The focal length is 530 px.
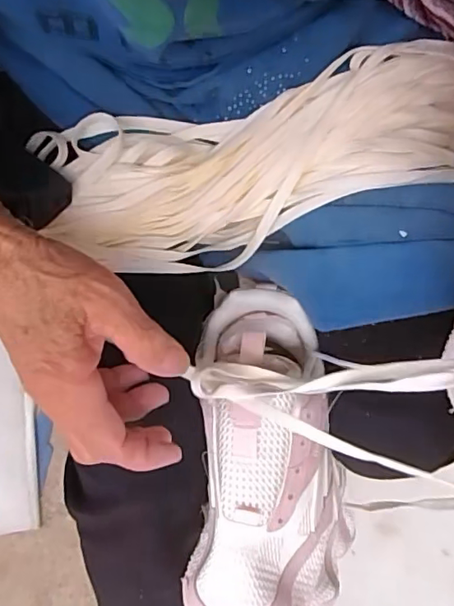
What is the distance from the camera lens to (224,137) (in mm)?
348

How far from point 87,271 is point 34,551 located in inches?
23.46

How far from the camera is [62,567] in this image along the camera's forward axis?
0.708 m

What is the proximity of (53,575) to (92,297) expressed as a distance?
0.600 metres

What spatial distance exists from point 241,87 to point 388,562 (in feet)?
2.131

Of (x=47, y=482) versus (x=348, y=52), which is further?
(x=47, y=482)

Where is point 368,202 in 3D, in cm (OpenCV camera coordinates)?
(9.1, -6.5, 33.8)

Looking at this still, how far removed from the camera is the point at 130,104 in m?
0.344

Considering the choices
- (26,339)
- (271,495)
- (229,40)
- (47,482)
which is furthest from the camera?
(47,482)

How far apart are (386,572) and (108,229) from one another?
62.2 cm

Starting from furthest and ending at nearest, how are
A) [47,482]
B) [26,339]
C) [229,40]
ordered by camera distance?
[47,482], [229,40], [26,339]

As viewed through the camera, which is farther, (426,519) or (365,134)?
(426,519)

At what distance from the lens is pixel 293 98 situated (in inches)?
13.34

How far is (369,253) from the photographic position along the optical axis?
0.335 m

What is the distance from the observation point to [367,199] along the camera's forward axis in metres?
0.338

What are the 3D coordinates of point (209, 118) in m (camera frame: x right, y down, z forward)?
(-0.011, -0.121, 0.350)

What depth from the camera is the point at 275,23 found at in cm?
30.1

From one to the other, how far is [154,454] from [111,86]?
225 mm

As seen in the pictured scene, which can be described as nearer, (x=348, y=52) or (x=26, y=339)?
(x=26, y=339)

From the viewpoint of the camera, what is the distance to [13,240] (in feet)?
0.831

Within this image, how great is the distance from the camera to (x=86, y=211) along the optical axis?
1.088ft

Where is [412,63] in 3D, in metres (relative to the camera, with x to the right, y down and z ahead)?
(0.117, -0.151, 0.331)
